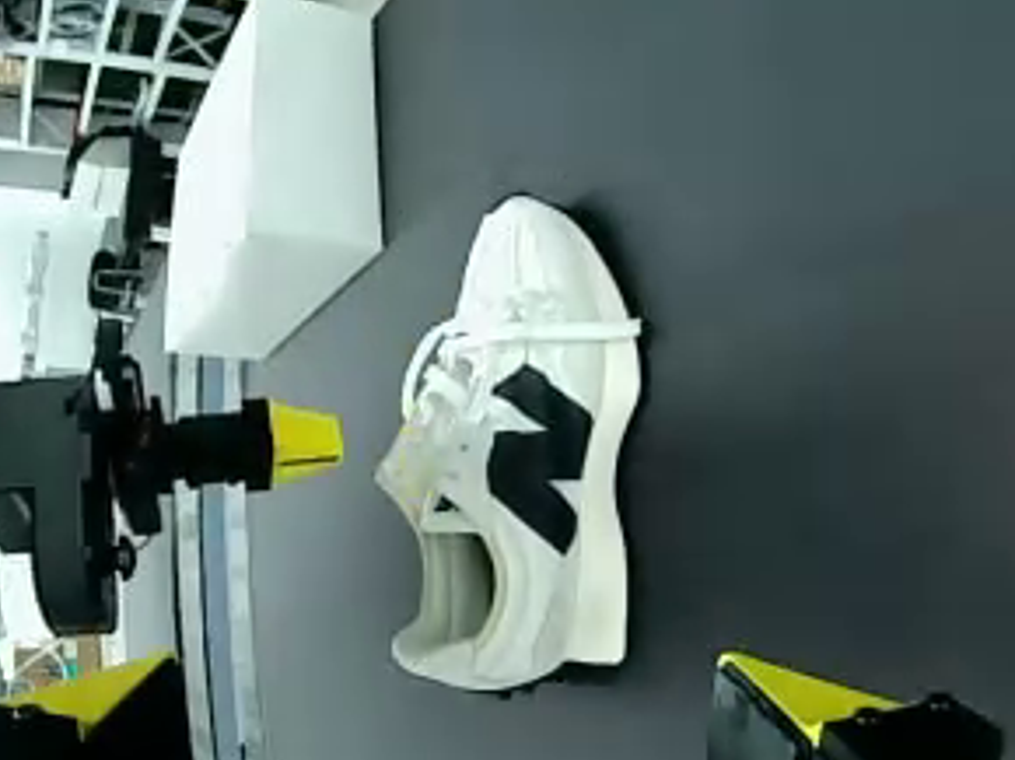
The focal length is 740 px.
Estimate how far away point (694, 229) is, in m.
0.373
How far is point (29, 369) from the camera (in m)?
3.676
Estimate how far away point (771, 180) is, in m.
0.329
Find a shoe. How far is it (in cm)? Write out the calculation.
Pixel: (519, 394)
Edge pixels: (398, 437), (619, 449)
Size in pixels = √((619 − 398)² + (449 − 437)²) = 221 px
Real size ≈ 12.2 cm
Depth = focal length × real size / size in pixels = 740 × 12.2 / 221 = 40.9 cm
